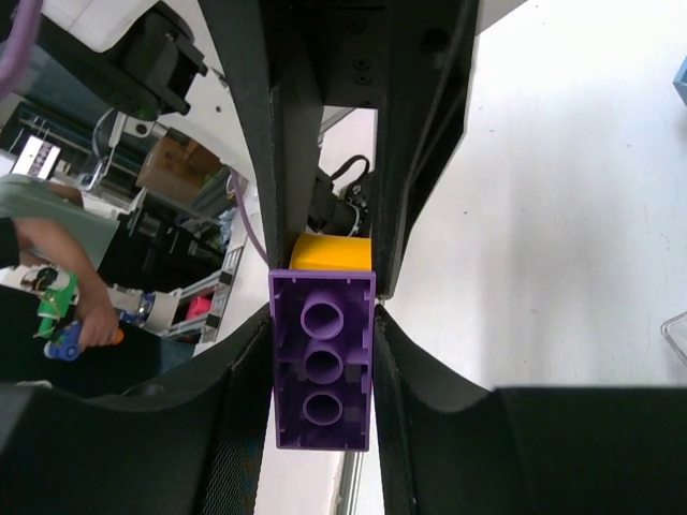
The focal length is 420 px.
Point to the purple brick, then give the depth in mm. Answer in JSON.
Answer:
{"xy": [322, 376], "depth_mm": 133}

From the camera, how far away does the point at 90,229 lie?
6.956ft

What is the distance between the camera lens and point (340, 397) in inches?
5.35

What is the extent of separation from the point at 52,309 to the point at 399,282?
756mm

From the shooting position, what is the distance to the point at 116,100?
1.211 feet

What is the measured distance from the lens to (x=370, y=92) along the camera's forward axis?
0.540ft

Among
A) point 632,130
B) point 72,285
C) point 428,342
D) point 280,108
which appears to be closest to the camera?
point 280,108

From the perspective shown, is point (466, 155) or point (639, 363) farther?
point (466, 155)

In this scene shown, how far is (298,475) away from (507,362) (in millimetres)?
322

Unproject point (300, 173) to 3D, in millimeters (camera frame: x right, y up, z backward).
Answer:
(-16, 33, -154)

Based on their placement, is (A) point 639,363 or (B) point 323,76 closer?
(B) point 323,76

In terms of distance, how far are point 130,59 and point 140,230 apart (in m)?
2.260

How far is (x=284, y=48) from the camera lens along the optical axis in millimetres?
129

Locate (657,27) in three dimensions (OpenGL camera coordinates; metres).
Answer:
(0.304, 0.229, -0.403)

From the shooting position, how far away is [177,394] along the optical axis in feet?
0.231

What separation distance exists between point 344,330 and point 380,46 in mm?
96

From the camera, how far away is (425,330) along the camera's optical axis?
0.480 m

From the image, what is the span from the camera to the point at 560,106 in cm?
45.5
